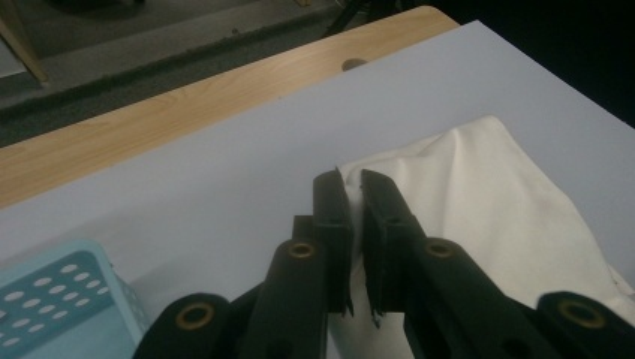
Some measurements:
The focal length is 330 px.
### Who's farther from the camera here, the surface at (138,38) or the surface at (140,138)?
The surface at (138,38) sits farther back.

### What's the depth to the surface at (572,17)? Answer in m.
Estimated at 0.649 m.

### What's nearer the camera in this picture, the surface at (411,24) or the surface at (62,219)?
Should be the surface at (62,219).

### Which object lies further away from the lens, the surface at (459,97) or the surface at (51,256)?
The surface at (459,97).

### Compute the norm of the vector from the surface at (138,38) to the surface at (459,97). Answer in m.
Roughly 1.368 m.

